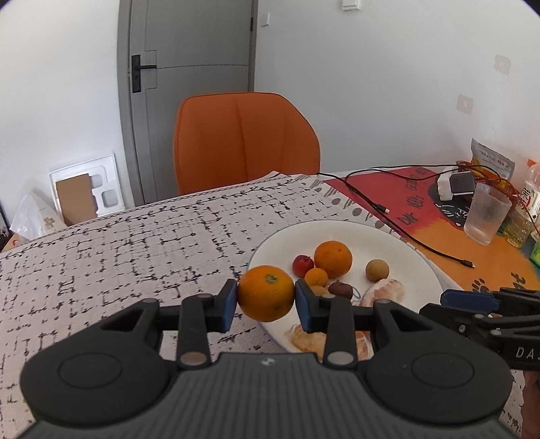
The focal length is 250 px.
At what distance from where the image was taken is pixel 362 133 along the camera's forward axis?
0.908 m

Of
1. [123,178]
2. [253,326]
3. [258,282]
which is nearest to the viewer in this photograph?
[258,282]

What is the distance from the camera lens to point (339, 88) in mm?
934

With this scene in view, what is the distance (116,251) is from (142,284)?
0.258 feet

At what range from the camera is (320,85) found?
101.7 cm

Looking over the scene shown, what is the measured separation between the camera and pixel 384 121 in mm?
800

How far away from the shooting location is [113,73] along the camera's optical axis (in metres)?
1.019

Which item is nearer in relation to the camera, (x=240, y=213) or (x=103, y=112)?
(x=240, y=213)

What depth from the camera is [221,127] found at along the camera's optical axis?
25.53 inches

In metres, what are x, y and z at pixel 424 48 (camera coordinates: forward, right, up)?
(0.537, 0.502, 0.572)

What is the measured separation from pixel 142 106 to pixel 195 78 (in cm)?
36.0

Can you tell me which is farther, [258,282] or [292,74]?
[292,74]

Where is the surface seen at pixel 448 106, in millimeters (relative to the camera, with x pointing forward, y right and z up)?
(560, 549, 365)

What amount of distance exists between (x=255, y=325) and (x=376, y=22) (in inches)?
40.39

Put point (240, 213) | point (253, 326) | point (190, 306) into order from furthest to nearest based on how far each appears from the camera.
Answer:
1. point (240, 213)
2. point (253, 326)
3. point (190, 306)

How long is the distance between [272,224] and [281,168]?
457 mm

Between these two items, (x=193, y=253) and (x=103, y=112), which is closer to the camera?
(x=193, y=253)

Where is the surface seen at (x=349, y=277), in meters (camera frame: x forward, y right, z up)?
(0.267, 0.090, -0.056)

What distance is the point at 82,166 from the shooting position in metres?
1.170

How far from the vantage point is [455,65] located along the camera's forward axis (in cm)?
47.4

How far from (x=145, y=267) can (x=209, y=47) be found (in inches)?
58.97

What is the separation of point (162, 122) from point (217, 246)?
4.387 feet

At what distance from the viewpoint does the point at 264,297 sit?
0.421 feet
